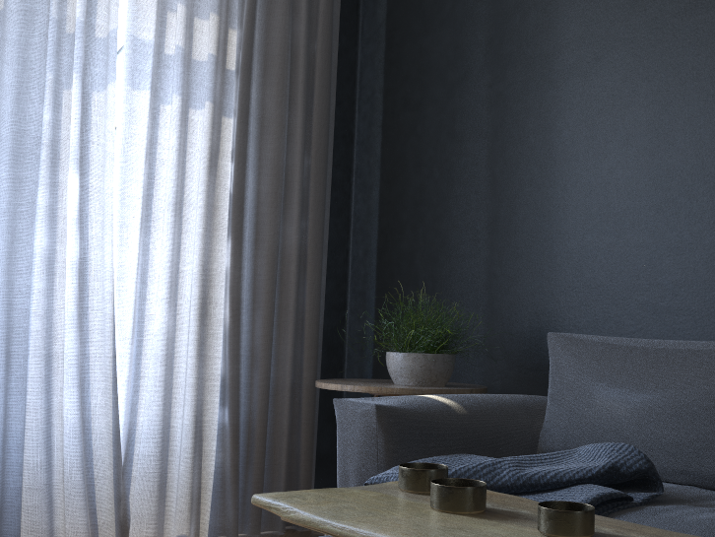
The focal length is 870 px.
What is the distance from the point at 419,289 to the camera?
357 cm

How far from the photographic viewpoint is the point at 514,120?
10.6 feet

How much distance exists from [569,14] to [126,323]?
6.28ft

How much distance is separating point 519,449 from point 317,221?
1.42 metres

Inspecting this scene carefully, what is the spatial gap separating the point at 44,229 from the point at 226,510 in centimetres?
123

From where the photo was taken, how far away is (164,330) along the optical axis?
321cm

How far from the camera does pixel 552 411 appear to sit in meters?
2.54

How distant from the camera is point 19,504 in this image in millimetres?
2818

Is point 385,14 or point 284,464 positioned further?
point 385,14

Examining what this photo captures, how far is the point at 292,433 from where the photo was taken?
3555mm

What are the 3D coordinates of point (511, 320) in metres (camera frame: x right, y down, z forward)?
(0.56, 0.19, 3.16)

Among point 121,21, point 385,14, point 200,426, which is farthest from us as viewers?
point 385,14

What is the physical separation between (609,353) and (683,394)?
295mm

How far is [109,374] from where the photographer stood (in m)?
3.04

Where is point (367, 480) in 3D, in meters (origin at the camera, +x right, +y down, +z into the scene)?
(0.03, 0.51, 2.14)

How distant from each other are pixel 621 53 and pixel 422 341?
1168mm

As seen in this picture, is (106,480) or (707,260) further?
(106,480)

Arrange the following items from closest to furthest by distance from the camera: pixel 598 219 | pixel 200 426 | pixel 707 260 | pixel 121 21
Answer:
pixel 707 260
pixel 598 219
pixel 200 426
pixel 121 21

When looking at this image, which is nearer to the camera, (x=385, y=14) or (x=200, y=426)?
(x=200, y=426)

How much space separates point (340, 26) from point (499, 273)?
4.88 feet

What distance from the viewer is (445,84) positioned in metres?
3.54

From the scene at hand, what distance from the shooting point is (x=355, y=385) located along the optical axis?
2.79m

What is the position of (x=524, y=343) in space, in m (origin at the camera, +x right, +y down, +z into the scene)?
(0.60, 0.27, 3.10)
